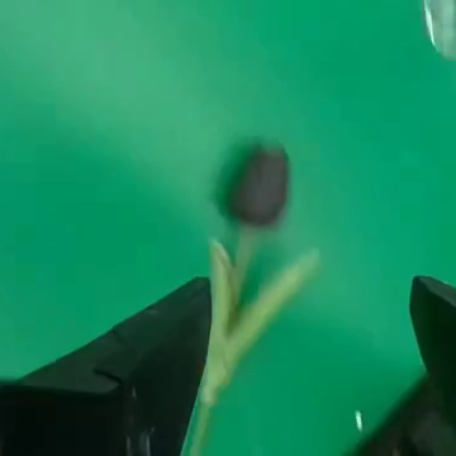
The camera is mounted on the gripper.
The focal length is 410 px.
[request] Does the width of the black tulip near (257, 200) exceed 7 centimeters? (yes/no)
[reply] No
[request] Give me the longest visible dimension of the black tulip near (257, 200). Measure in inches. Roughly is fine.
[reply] 2 inches, roughly.
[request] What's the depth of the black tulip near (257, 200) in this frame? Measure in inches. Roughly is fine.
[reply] Its depth is about 9 inches.
